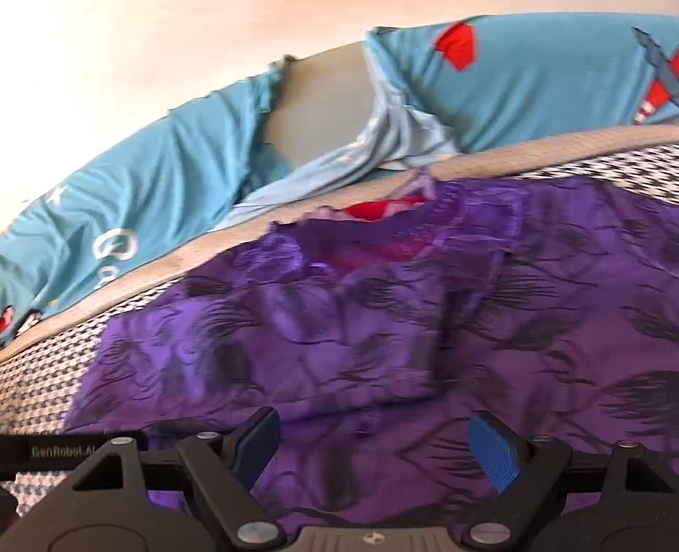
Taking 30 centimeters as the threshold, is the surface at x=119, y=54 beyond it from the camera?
yes
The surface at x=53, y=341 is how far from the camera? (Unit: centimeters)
45.3
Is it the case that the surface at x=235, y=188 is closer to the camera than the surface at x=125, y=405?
no
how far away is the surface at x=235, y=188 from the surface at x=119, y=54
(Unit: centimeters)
28.7
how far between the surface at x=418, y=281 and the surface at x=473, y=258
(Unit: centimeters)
5.4
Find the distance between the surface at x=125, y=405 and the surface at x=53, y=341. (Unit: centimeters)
31.3
